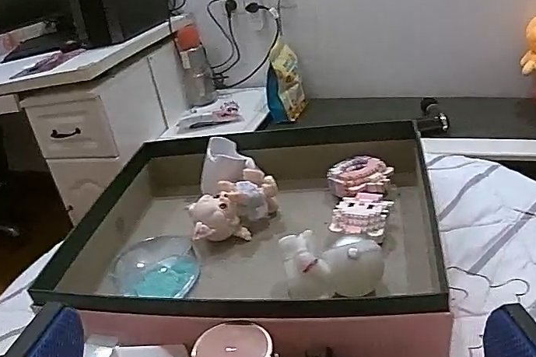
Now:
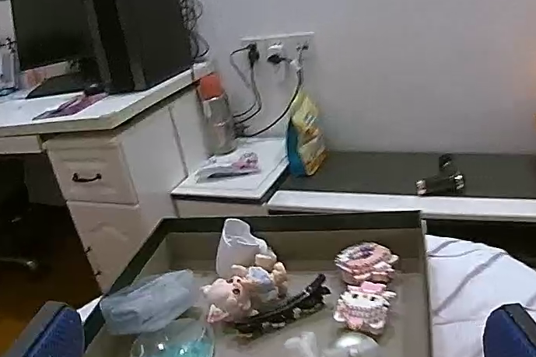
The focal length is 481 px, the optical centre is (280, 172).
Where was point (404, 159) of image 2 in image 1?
[386, 104]
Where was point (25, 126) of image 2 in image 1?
[2, 86]
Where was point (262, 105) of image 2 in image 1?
[241, 55]
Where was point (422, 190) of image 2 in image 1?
hidden
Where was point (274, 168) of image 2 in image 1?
[255, 115]
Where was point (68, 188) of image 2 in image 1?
[48, 145]
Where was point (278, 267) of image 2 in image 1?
[268, 181]
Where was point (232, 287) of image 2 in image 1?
[219, 202]
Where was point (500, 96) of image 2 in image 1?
[482, 39]
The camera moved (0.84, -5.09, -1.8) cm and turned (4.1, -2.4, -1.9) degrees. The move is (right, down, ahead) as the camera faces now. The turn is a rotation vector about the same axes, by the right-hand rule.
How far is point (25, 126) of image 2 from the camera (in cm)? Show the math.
Match in image 1: (2, 86)
Lens distortion: too large to triangulate
Depth ≈ 130.9 cm
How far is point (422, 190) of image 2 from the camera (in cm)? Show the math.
Match in image 1: hidden, so can't triangulate
Depth ≈ 120.4 cm
